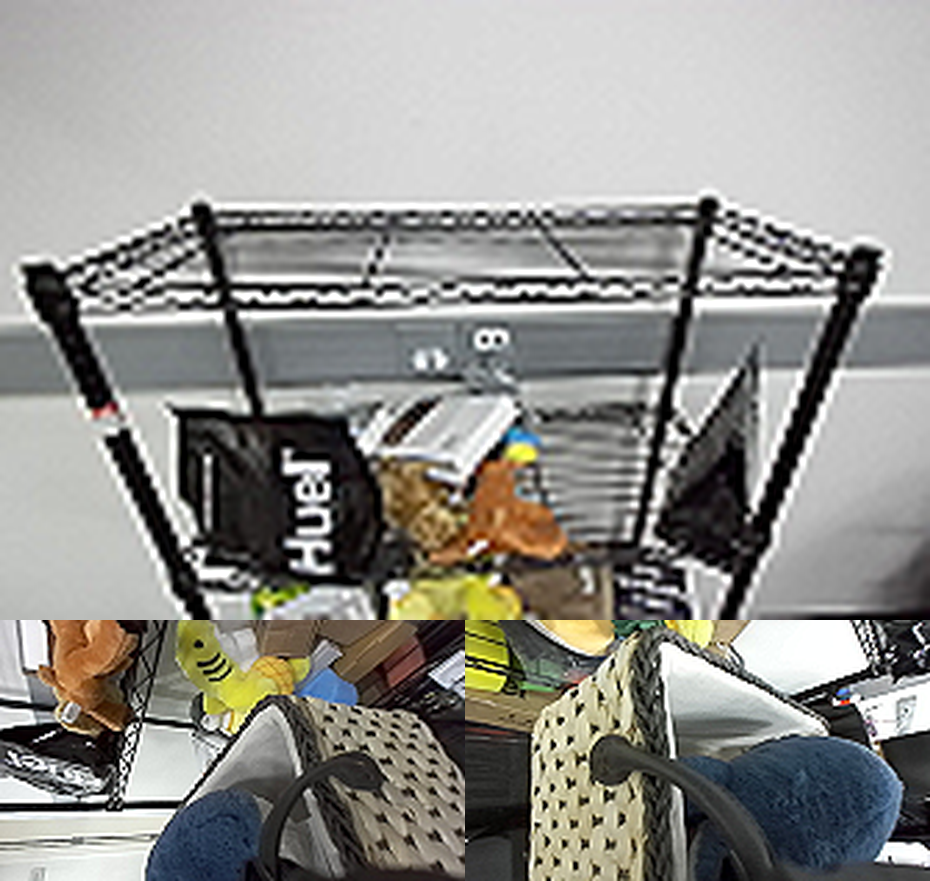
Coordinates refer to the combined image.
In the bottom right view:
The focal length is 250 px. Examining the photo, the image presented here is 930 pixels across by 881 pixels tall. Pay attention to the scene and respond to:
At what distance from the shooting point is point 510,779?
0.912m

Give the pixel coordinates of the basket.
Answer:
[590,793]

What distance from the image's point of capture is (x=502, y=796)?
88.2 centimetres

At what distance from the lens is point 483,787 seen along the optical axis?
2.768 ft

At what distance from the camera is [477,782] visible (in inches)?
32.93

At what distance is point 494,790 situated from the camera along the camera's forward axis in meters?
0.867

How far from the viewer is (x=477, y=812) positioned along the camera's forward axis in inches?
32.14
